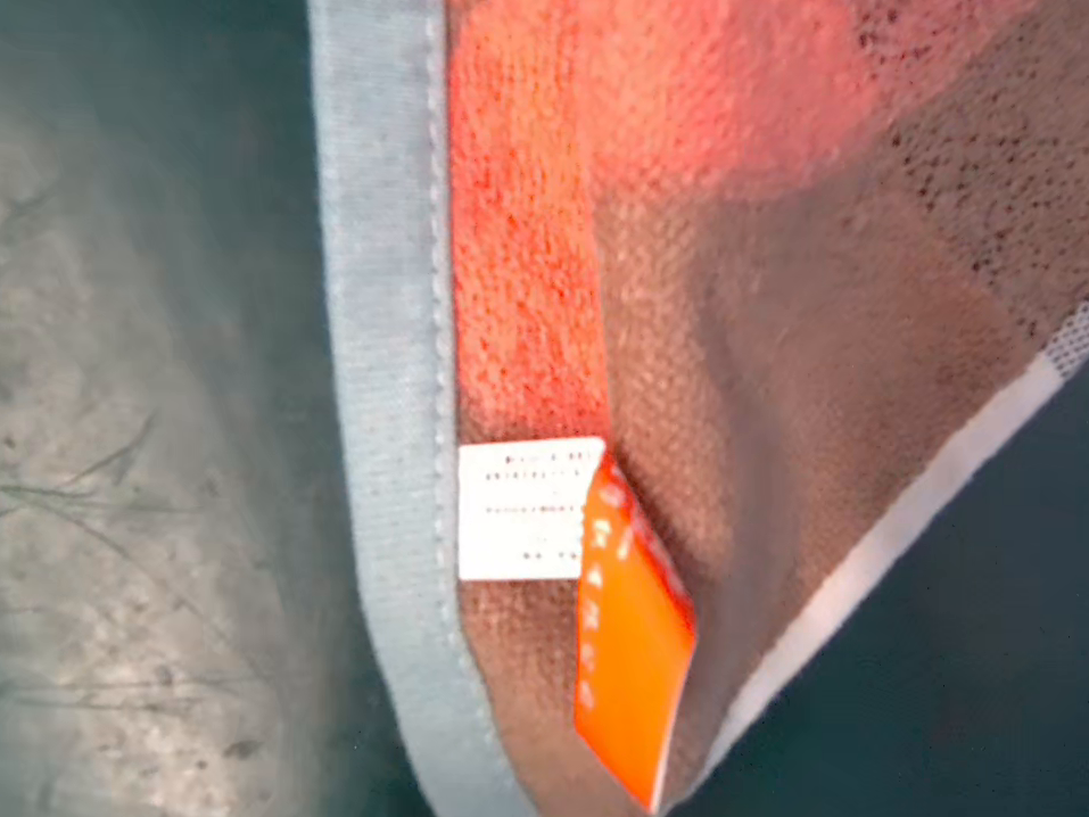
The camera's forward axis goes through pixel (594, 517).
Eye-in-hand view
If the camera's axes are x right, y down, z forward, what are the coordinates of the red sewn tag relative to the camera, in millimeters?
(4, 14, 94)
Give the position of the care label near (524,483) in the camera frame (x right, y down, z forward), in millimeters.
(-11, -1, 100)
